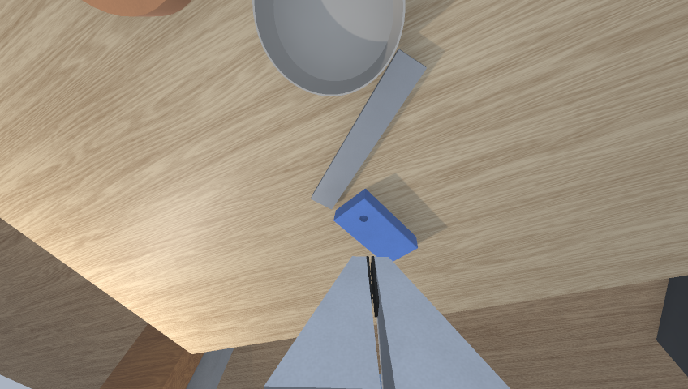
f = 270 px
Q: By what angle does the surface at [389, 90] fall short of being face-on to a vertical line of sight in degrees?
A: 0
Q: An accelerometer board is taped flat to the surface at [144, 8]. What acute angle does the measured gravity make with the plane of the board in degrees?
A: 89
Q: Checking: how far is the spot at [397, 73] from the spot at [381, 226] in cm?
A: 12.2
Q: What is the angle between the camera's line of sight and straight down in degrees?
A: 34
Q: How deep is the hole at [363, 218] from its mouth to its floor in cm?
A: 0.5
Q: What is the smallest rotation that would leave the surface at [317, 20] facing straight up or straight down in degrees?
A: 0
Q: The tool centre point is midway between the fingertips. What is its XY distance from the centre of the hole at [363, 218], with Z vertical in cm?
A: 5.5
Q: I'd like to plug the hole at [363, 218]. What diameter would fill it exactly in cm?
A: 0.7
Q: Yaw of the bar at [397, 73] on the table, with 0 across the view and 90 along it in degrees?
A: 61
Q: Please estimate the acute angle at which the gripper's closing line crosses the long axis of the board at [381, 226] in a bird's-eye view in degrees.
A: 45
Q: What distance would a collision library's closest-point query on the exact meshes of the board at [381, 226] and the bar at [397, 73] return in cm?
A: 0.6
